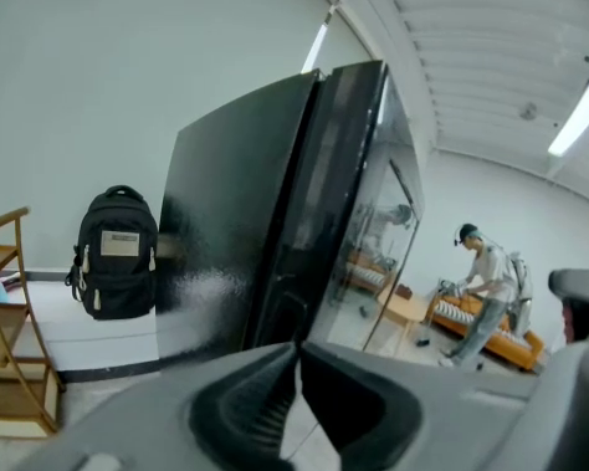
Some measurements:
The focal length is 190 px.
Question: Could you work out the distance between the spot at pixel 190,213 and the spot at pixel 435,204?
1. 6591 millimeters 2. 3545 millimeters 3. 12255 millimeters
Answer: 2

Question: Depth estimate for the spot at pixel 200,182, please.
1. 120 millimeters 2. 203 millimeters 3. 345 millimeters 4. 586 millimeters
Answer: 2

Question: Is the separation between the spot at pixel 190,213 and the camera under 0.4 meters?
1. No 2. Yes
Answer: 2

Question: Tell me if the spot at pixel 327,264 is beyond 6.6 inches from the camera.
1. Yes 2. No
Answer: 2

